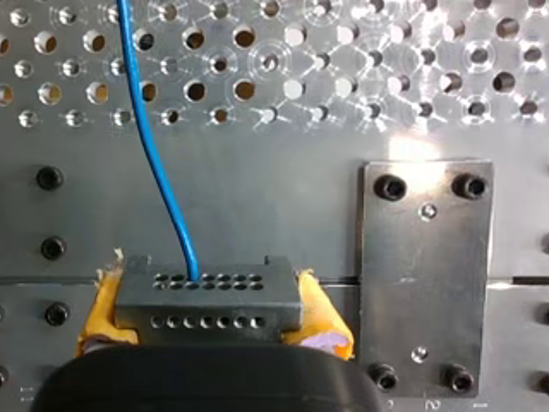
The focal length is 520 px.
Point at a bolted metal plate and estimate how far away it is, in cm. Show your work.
Position in the image: (426, 227)
Endpoints: (361, 278), (486, 278)
Apparent span = 486 − 361 = 125 px
True span ≈ 4.9 cm
Distance from the camera = focal length × true span ÷ apparent span = 520 × 4.9 ÷ 125 = 20.4 cm
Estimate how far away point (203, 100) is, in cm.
21.0
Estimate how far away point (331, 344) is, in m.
0.114
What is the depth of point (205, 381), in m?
0.078
